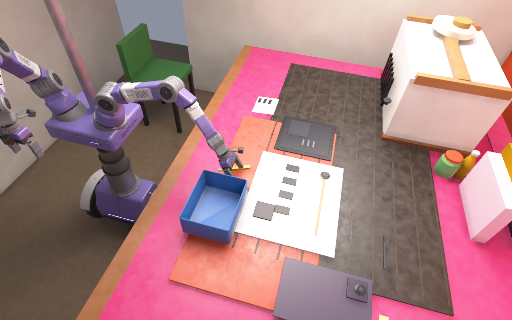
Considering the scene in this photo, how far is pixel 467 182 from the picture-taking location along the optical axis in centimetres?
156.7

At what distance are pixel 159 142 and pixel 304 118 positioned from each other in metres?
1.506

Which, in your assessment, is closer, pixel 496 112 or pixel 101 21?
pixel 496 112

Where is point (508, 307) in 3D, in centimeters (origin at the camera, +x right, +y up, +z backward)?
(99.4, -58.0, -123.4)

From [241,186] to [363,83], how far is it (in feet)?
4.312

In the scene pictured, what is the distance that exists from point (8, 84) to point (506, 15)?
3.629 metres

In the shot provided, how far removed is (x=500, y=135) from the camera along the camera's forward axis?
1.921m

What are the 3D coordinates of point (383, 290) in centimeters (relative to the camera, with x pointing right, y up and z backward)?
(50.8, -52.0, -124.9)

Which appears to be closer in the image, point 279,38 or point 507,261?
point 507,261

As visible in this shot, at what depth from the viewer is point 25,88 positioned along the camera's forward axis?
7.985ft

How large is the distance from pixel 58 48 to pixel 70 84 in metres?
0.331

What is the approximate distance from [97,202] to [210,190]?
1.010 m

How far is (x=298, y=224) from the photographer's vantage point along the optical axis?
4.660ft

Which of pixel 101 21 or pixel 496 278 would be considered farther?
pixel 101 21

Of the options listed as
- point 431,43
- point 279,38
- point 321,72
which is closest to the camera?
point 431,43

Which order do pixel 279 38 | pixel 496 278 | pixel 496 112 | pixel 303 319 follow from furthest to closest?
pixel 279 38
pixel 496 112
pixel 496 278
pixel 303 319

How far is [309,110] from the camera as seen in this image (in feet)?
6.597

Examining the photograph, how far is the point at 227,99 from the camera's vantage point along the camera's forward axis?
6.797 ft

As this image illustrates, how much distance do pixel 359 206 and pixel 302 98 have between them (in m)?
0.879

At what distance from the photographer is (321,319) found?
1157 millimetres

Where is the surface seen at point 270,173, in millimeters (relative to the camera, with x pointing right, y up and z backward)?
(75, -70, -1619)

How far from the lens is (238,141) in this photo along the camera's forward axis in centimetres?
178.8

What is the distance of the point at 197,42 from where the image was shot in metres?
3.045
